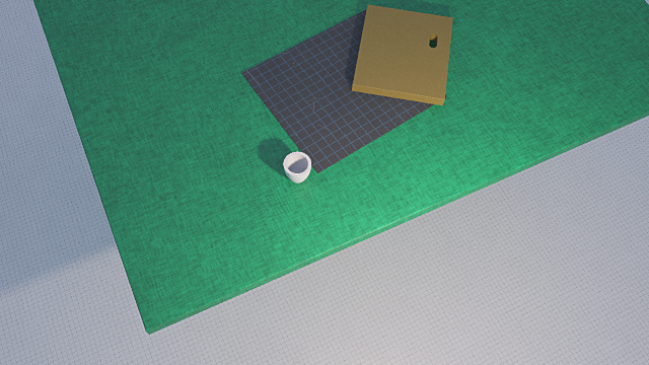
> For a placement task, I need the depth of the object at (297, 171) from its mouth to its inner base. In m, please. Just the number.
0.037
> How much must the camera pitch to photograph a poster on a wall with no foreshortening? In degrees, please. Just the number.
63
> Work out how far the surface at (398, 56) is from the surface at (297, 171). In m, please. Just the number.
0.306
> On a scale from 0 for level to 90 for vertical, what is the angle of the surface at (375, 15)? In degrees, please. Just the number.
0
